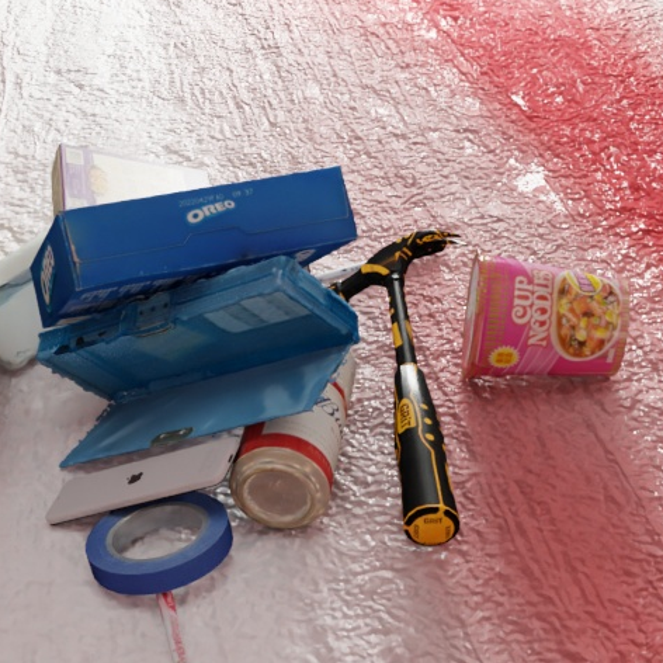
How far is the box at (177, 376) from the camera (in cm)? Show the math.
Edge pixels: (59, 374), (346, 303)
Actual size parallel to the image plane ~ 20.3 cm
Apparent size = sqrt((346 - 59)**2 + (374 - 303)**2) = 296 px
Focal length ~ 1290 px
Distance from the camera = focal length * actual size / apparent size = 1290 * 20.3 / 296 = 88.5 cm
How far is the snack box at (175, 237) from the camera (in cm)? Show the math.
Edge pixels: (31, 274), (349, 197)
Actual size parallel to the image plane ~ 23.9 cm
Apparent size = sqrt((349 - 31)**2 + (274 - 197)**2) = 327 px
Distance from the camera = focal length * actual size / apparent size = 1290 * 23.9 / 327 = 94.3 cm
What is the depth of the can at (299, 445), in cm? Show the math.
Edge pixels: (348, 352), (312, 522)
Actual size parallel to the image plane ~ 12.0 cm
Apparent size = sqrt((348 - 312)**2 + (522 - 352)**2) = 174 px
Distance from the camera = focal length * actual size / apparent size = 1290 * 12.0 / 174 = 89.0 cm
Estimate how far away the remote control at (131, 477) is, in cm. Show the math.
Edge pixels: (50, 505), (233, 456)
Actual size parallel to the image plane ~ 12.6 cm
Apparent size = sqrt((233 - 50)**2 + (505 - 456)**2) = 189 px
Distance from the camera = focal length * actual size / apparent size = 1290 * 12.6 / 189 = 86.0 cm
